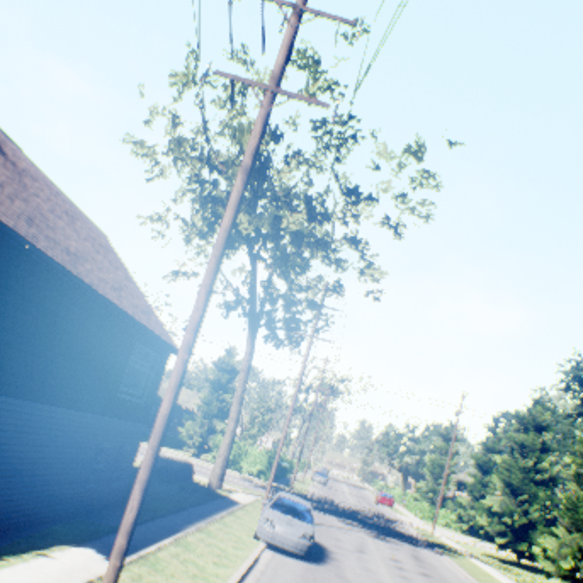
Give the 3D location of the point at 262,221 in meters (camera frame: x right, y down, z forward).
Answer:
(-1.56, -3.39, 27.59)

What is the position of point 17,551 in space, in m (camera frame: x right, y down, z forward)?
(-5.46, 5.19, 10.16)

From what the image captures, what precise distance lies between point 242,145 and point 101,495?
1802cm

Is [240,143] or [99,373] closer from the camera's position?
[99,373]

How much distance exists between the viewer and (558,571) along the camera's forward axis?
29.8 metres

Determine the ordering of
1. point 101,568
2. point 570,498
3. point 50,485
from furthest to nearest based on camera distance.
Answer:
point 570,498
point 50,485
point 101,568

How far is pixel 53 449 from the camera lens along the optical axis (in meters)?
15.3

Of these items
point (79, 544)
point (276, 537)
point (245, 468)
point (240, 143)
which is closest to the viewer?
point (79, 544)

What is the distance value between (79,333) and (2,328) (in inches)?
135

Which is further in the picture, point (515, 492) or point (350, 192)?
point (515, 492)

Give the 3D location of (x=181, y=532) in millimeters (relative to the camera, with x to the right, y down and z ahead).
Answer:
(-3242, 7039, 15151)

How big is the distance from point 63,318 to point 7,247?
3.28 m

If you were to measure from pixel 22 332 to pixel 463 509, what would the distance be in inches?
2275

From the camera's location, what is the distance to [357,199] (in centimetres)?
2958

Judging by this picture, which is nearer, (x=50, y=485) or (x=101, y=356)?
(x=50, y=485)

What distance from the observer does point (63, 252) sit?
14443 mm

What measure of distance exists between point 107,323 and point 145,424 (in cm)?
703

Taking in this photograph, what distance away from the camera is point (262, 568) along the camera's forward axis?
14.4 metres

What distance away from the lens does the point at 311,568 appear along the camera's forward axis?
646 inches

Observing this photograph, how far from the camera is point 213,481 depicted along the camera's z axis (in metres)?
29.4

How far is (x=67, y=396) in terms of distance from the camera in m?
15.5

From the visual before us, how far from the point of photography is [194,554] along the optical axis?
1309 cm

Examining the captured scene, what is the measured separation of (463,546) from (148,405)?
1249 inches
